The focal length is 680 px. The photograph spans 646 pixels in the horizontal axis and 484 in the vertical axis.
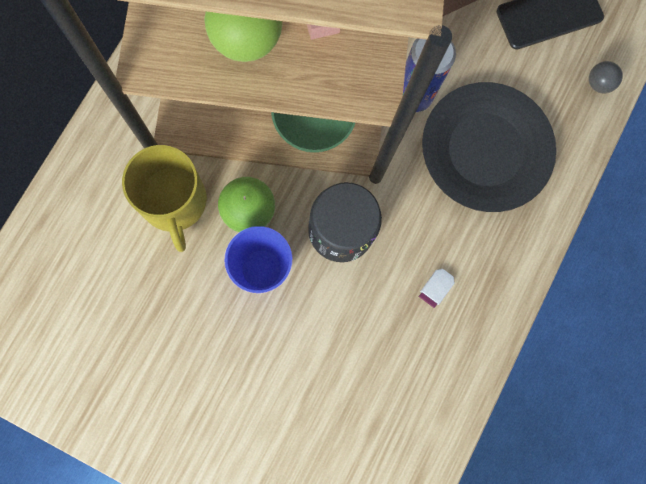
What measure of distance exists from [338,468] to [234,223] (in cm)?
32.8

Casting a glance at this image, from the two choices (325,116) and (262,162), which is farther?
(262,162)

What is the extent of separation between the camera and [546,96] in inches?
36.93

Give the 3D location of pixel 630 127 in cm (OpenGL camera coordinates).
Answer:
(83.6, 31.3, -185.9)

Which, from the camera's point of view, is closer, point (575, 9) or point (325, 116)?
point (325, 116)

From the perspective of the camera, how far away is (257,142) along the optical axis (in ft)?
2.953

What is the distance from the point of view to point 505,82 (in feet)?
3.080

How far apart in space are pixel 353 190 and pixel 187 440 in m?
0.367

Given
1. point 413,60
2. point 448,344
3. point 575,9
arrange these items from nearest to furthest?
point 413,60 < point 448,344 < point 575,9

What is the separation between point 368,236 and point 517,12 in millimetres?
411

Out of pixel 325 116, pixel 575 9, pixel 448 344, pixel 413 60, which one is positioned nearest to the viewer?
pixel 325 116

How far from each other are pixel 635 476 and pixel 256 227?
138.2cm

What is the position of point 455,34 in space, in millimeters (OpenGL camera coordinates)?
(183, 288, -948)

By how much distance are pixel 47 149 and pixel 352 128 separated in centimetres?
82.9

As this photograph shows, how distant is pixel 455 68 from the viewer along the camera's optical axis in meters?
0.939

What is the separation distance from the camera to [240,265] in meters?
0.861

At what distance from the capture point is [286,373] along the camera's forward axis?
2.819ft

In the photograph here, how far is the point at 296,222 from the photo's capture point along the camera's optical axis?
35.14 inches

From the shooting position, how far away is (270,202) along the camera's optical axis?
2.765 feet

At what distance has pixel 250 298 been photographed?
0.873 meters

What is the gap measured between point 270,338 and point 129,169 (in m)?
0.270

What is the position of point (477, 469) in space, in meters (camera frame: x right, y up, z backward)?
(0.382, -0.563, -1.687)

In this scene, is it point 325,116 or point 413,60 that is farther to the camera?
point 413,60
